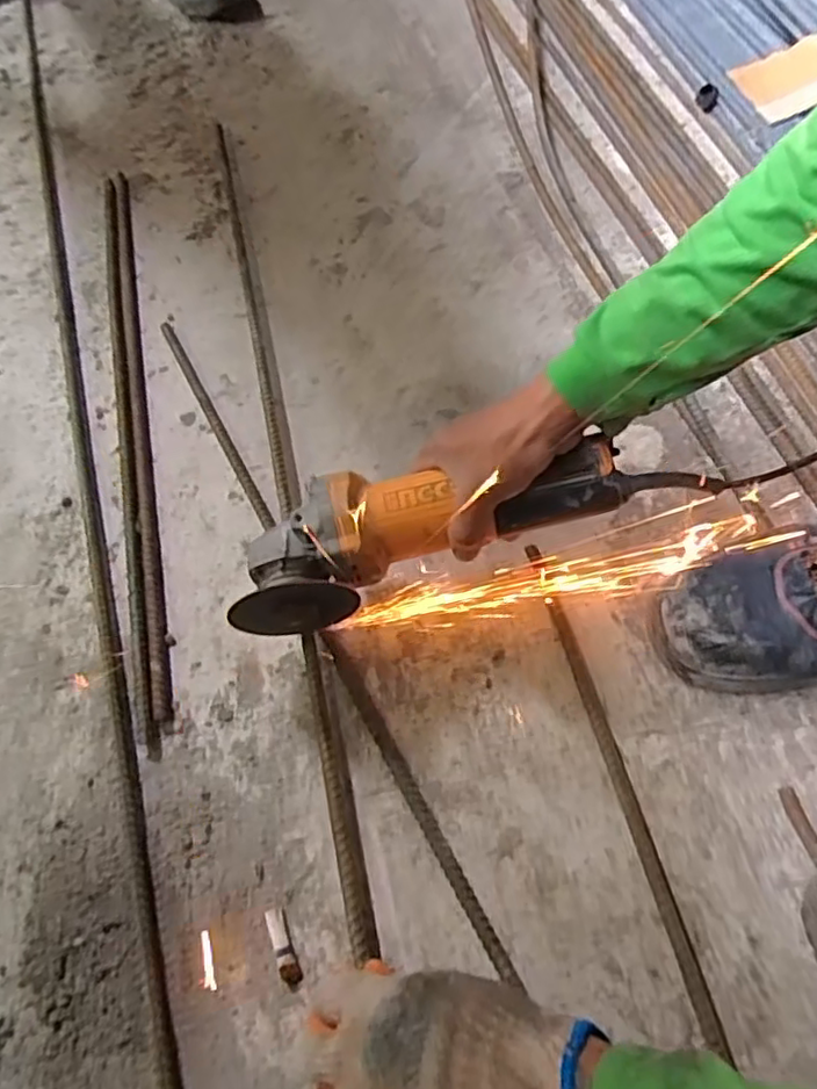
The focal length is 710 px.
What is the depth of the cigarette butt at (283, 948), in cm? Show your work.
Endpoints: (271, 908), (295, 989)
Real size ~ 5.3 cm
Size in pixels = sqrt((295 - 271)**2 + (989 - 908)**2) = 84 px
Distance = focal length * real size / size in pixels = 710 * 5.3 / 84 = 44.8 cm
